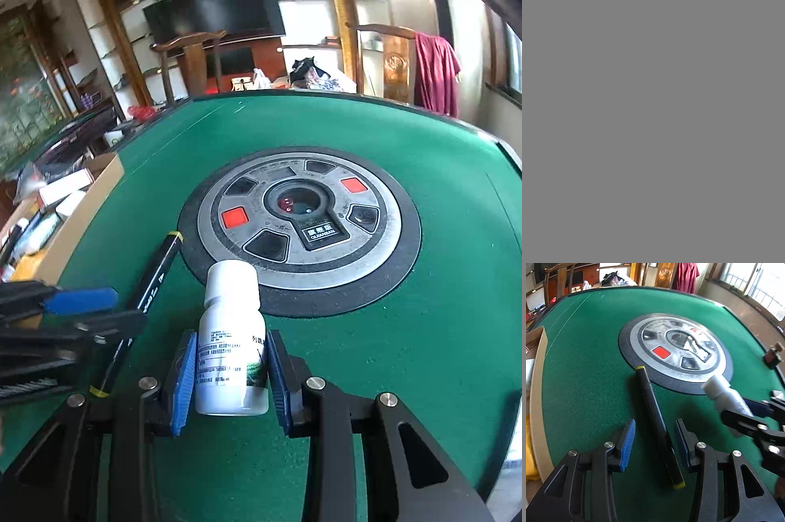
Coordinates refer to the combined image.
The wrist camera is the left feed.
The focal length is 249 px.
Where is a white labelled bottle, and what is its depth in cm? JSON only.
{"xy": [230, 341], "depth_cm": 10.5}
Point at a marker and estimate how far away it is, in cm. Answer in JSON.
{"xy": [154, 281], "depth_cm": 18.5}
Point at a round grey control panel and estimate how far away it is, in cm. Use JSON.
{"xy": [298, 221], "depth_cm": 20.0}
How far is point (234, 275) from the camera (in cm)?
12.9
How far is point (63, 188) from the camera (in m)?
0.28
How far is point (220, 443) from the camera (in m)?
0.12
